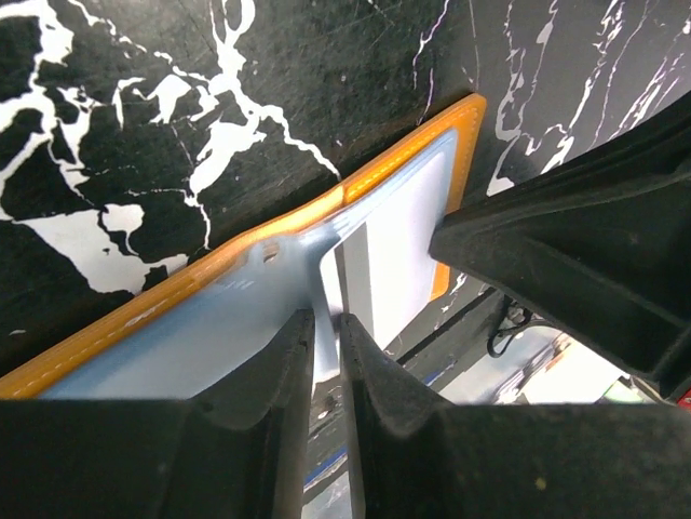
which nearer the surface at (233, 124) vs the surface at (165, 349):
The surface at (233, 124)
closest to lens, the surface at (158, 302) or the surface at (638, 293):
The surface at (158, 302)
the surface at (320, 242) range from camera:
128 mm
distance between the surface at (233, 124) and the surface at (158, 302):
45 mm
3D dist the surface at (165, 349) to the surface at (368, 370):
53 mm
distance from camera to the surface at (300, 148):
108 mm
